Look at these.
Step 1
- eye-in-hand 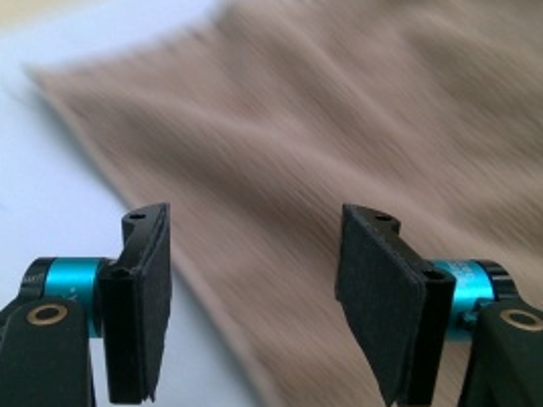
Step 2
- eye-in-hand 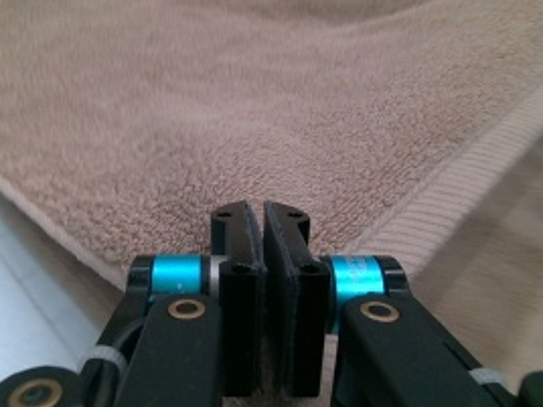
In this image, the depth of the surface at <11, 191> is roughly 17 centimeters.
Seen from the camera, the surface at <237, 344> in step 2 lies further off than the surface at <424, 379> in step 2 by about 2 centimeters.
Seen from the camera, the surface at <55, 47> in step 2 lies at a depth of 23 centimeters.
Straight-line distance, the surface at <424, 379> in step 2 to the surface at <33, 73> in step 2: 23 centimeters.
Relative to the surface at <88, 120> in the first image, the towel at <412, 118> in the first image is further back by 4 centimeters.
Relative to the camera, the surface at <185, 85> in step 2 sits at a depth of 23 centimeters.
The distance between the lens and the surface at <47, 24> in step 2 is 24 centimeters.
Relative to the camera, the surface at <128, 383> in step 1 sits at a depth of 7 centimeters.
